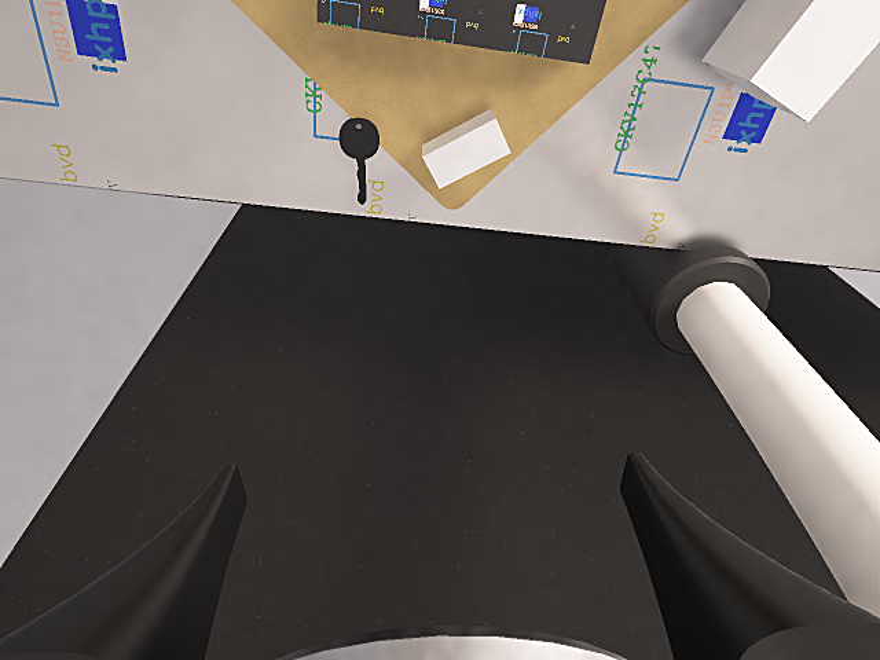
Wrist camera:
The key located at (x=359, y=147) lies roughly 27.2 cm from the fingertips.
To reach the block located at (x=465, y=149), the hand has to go right.
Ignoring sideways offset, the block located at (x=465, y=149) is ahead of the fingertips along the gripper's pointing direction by 24.7 cm.
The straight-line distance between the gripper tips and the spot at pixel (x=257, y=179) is 29.5 cm.
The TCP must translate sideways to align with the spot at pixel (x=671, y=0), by 14.3 cm right.
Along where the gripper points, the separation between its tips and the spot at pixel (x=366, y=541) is 21.6 cm.
